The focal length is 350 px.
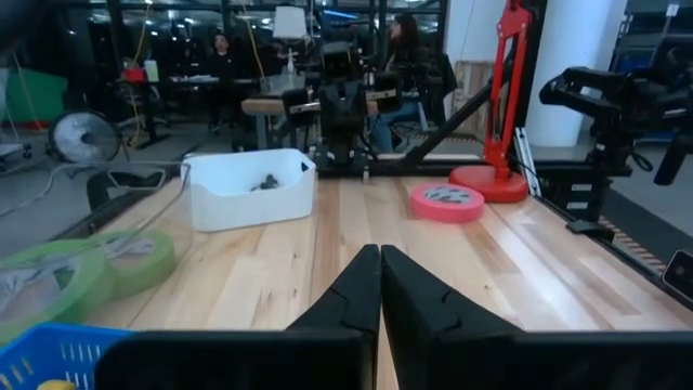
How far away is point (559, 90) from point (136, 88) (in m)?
4.459

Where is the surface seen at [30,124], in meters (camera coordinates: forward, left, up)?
(3.993, 3.657, 0.858)

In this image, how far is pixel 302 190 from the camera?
1.781ft

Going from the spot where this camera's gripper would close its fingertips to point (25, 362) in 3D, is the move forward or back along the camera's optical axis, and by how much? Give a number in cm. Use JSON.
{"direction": "forward", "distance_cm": 13.0}

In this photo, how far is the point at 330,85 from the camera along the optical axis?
0.556m

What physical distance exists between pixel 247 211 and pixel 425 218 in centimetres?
27.7

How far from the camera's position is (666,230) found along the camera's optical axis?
2.428 metres

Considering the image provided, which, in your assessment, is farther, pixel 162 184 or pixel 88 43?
pixel 88 43

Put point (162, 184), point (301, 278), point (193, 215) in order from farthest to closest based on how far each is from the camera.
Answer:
point (162, 184)
point (193, 215)
point (301, 278)

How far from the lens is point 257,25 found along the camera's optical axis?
3.924 meters

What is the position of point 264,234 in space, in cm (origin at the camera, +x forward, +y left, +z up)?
(51.0, 12.2, -5.2)

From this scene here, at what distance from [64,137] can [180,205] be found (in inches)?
143.88

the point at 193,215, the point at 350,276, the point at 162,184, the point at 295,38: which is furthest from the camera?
the point at 295,38

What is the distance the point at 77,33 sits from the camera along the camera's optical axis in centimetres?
413.9

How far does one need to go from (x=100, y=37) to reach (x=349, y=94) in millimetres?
5002

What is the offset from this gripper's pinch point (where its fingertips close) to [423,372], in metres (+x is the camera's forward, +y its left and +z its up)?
(-0.045, -0.004, -0.013)

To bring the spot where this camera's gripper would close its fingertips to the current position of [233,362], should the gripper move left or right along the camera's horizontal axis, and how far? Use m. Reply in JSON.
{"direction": "left", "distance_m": 0.022}

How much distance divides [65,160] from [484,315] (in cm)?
416.5

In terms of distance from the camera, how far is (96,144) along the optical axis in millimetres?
3347

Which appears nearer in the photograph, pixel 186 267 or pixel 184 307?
pixel 184 307

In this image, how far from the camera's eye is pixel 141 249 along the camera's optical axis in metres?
0.438

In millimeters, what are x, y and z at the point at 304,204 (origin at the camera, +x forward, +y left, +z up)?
(555, 69, -9)

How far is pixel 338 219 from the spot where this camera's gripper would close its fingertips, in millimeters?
451

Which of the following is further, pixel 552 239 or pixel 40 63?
pixel 40 63

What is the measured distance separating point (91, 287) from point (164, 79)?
14.509 ft

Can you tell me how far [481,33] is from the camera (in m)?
4.424

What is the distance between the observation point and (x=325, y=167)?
74.9cm
